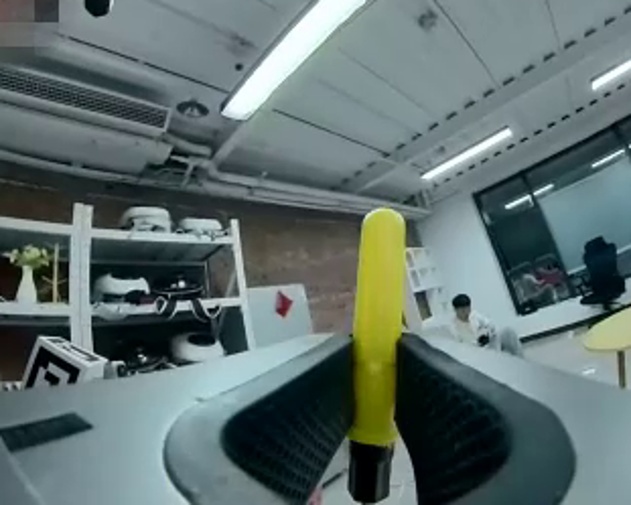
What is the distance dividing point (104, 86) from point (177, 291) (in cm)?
154.7

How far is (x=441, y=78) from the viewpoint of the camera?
7.619 feet

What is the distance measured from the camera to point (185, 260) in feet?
8.614

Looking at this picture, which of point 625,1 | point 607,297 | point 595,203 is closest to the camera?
point 625,1

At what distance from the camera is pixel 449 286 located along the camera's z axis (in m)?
4.997

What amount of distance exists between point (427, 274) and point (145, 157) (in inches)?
156.75

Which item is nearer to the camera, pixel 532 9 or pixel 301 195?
pixel 532 9

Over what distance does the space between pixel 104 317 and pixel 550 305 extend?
5.074 metres

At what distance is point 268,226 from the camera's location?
3.436 metres

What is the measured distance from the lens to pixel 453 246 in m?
4.956

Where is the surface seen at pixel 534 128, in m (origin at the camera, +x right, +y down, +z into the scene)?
(3.209, -1.737, 3.537)

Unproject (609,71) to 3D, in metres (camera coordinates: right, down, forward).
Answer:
(2.865, -1.672, 1.809)

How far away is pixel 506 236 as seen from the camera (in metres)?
4.425

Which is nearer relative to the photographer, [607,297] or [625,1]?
[625,1]

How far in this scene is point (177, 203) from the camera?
284.5 cm

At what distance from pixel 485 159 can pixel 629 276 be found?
9.410ft

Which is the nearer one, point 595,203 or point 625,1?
point 625,1

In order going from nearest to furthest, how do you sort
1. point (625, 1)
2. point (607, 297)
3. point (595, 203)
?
point (625, 1), point (607, 297), point (595, 203)

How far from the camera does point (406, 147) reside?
3431 mm

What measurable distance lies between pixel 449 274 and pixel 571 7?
4296mm

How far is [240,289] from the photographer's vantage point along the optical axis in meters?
2.211

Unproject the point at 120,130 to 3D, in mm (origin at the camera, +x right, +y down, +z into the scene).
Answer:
(-1446, -804, 2004)

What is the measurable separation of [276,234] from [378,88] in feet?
6.232
